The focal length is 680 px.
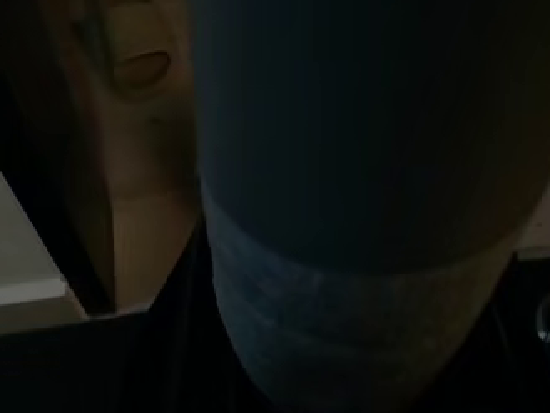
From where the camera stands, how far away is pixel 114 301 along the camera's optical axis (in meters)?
0.827

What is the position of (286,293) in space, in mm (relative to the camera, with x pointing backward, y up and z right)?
(-63, -8, 1)

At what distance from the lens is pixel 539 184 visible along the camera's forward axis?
66mm

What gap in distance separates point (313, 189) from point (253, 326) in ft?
0.048

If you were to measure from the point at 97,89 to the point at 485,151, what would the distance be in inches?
38.13

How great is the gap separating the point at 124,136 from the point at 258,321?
910mm

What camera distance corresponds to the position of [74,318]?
2.749 feet

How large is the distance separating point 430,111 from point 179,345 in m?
0.034

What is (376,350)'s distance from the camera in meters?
0.064

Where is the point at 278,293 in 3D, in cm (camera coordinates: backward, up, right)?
(-6.3, -0.8, 0.0)

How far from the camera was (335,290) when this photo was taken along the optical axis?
0.204ft

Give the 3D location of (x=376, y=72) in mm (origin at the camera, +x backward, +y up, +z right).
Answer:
(-55, 11, 8)

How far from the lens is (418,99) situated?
55 mm

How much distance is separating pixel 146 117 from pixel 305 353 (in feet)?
3.052

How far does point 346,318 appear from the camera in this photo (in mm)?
63

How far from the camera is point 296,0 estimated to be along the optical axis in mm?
54

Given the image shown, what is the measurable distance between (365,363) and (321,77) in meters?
0.027

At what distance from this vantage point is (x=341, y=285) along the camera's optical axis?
0.062m
